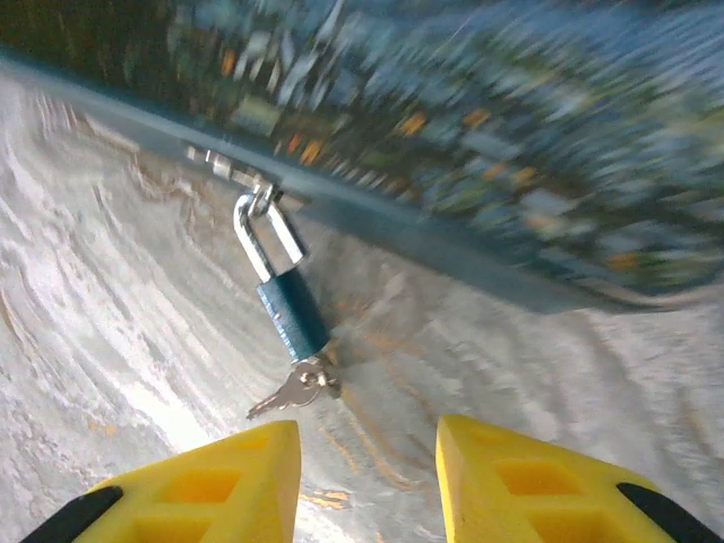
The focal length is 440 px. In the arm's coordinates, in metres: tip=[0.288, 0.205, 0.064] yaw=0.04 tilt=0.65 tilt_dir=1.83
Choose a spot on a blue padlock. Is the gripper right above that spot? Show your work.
Blue padlock: pixel (290, 304)
Where the gripper would land: (393, 410)
Offset right in the picture ≈ -0.026 m
Offset up in the picture ≈ 0.031 m
Picture right, in the arm's axes = (cos(yaw), sin(yaw)) = (cos(0.04), sin(0.04)) = (0.999, 0.040)
Picture up, in the arm's axes = (-sin(yaw), cos(yaw)) = (-0.040, 0.999)
Move = offset right × picture right + offset up × picture up = -0.026 × (0.999, 0.040) + 0.031 × (-0.040, 0.999) = (-0.027, 0.030) m
New position = tip + move = (0.288, 0.205) + (-0.027, 0.030) = (0.261, 0.235) m
Distance to move = √((-0.027)² + 0.030²) = 0.040 m
Lined up (within 0.02 m)? 0.040 ≥ 0.02, so no
